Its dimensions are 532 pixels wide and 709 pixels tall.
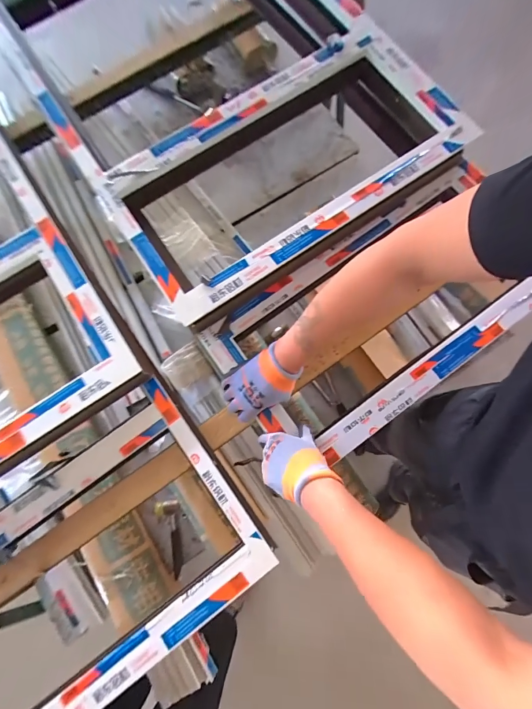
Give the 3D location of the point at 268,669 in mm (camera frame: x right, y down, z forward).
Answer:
(13, 1398, 1432)

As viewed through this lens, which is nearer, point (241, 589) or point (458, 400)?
point (241, 589)

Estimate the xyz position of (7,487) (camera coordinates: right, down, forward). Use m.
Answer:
(-0.614, 0.316, 0.768)

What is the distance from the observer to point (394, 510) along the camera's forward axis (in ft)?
4.21

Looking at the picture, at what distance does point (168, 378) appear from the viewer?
0.79 meters

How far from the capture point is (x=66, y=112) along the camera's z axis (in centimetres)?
64.1

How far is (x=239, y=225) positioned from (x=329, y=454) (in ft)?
2.26

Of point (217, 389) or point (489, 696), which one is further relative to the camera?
point (217, 389)

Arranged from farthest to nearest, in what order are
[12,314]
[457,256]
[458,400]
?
[12,314] > [458,400] > [457,256]

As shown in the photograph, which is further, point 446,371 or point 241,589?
point 446,371

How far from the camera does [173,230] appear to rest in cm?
88.3

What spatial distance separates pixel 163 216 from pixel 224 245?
18.2 cm

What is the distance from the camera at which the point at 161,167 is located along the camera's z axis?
589 mm

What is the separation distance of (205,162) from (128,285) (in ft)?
1.37

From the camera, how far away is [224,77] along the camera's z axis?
1.03 meters

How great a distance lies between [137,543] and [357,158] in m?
1.19

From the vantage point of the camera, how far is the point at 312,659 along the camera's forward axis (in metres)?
1.51

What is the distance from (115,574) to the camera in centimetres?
70.3

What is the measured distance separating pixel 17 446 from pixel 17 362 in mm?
408

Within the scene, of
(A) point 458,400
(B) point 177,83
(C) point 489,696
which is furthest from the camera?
(B) point 177,83

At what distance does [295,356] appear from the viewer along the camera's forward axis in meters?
0.52

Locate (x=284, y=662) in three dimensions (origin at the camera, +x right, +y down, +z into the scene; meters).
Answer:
(0.085, 1.403, 1.468)

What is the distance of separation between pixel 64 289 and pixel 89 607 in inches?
28.03
